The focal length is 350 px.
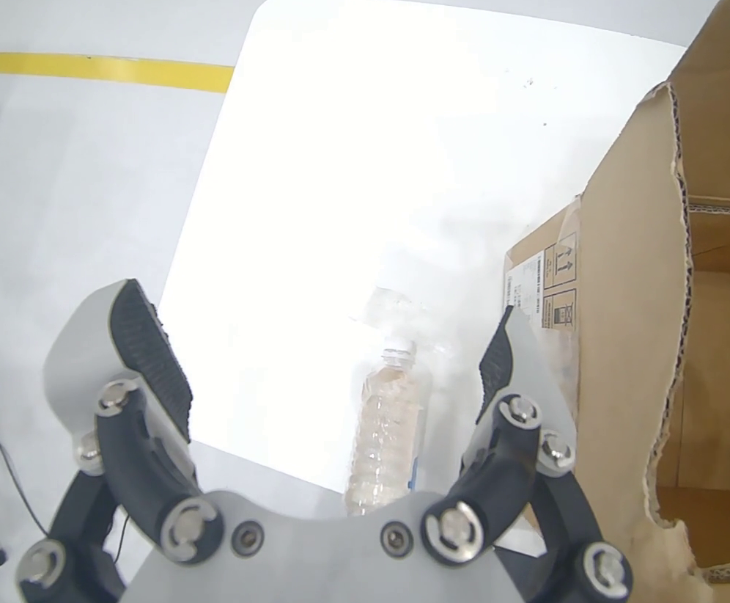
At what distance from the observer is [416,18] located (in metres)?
0.430

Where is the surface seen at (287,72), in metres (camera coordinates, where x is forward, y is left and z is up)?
(0.433, 0.099, 0.297)

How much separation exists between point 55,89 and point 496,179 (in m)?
1.646

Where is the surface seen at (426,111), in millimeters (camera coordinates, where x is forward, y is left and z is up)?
(418, -74, 226)

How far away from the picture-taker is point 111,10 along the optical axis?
116.0 cm

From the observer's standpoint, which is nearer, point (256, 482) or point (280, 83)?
point (280, 83)

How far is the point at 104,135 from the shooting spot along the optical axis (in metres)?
1.097

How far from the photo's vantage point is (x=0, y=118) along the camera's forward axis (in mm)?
1130

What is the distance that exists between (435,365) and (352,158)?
0.843ft

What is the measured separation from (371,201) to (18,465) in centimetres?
142.8

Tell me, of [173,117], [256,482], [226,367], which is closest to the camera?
[226,367]

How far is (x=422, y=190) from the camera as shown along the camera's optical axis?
16.06 inches

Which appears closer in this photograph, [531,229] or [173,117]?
[531,229]

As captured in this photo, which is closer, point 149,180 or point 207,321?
point 207,321

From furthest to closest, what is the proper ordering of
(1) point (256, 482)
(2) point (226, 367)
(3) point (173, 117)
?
1. (3) point (173, 117)
2. (1) point (256, 482)
3. (2) point (226, 367)

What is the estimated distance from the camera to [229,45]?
1.114 meters

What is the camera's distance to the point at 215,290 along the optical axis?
40.6 cm

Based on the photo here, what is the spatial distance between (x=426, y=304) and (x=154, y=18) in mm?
1543

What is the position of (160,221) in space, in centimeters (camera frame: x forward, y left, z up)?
(105.2, 65.8, 25.6)

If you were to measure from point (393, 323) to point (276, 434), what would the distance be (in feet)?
0.585

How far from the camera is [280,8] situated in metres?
0.442

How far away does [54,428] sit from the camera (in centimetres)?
99.0

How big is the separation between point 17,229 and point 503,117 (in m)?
1.545
